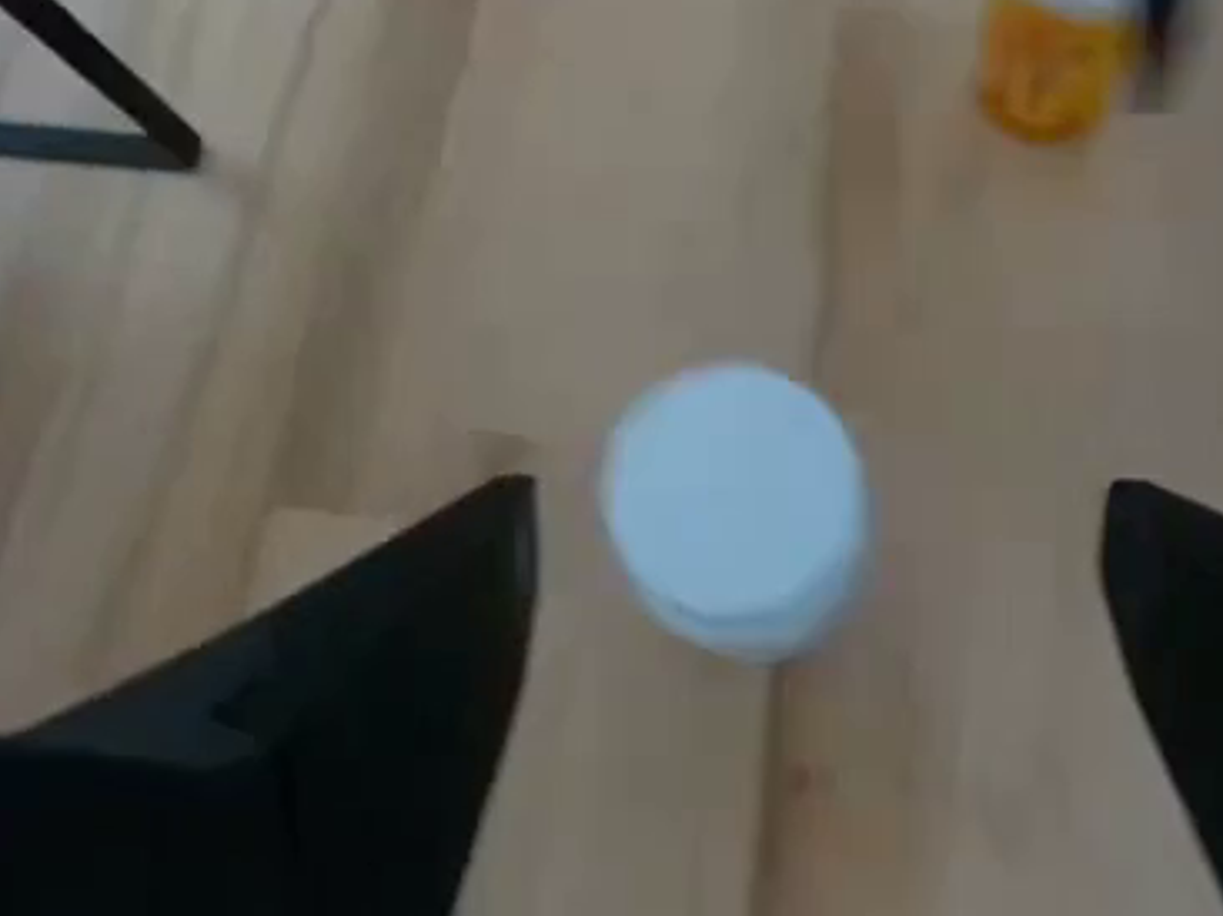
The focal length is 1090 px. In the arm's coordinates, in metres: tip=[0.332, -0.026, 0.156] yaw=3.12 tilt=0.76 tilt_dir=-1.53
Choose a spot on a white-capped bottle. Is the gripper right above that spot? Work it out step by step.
White-capped bottle: pixel (733, 506)
Where the gripper would land: (830, 699)
Error right in the picture: about -0.016 m
Error up in the picture: about 0.022 m
Picture right, in the arm's axes = (cos(yaw), sin(yaw)) = (cos(3.12), sin(3.12)) = (-1.000, 0.022)
Picture up, in the arm's axes = (-sin(yaw), cos(yaw)) = (-0.022, -1.000)
Move = error right * picture right + error up * picture up = -0.016 * (-1.000, 0.022) + 0.022 * (-0.022, -1.000) = (0.016, -0.022) m
Goal = tip + move = (0.332, -0.026) + (0.016, -0.022) = (0.348, -0.048) m
Length of the move = sqrt(0.016^2 + (-0.022)^2) = 0.027 m
Lined up (within 0.02 m)? 0.027 >= 0.02, so no
